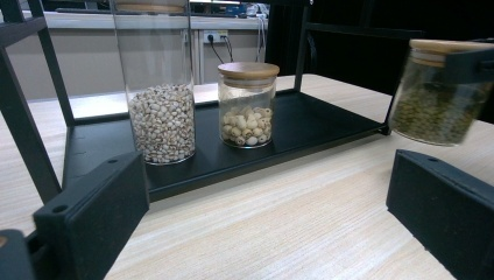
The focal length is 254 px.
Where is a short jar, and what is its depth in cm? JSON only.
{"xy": [247, 105], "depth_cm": 28.8}
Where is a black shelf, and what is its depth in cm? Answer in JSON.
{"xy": [303, 125], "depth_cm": 38.4}
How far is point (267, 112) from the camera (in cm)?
30.2
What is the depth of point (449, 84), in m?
0.22
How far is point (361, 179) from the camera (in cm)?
27.2
